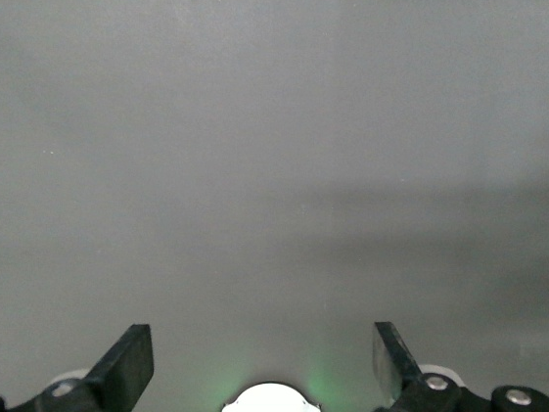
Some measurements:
| the spot at (161, 194) depth (centimeters) | 59.6 |
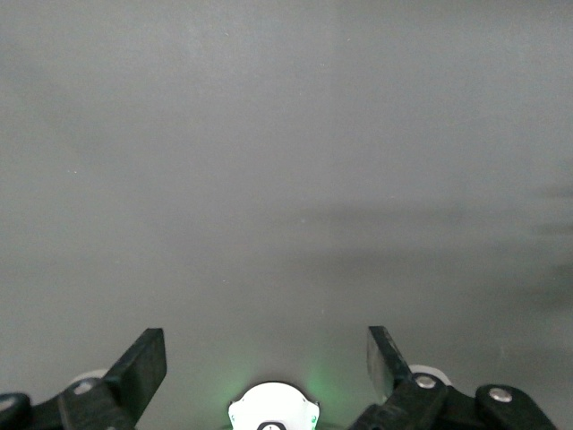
| the spot at (509, 159) depth (centimeters) | 56.9 |
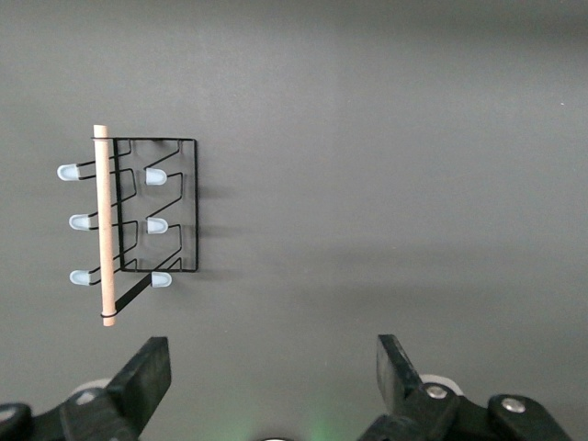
| the spot at (294, 285) depth (centimeters) | 62.8 |
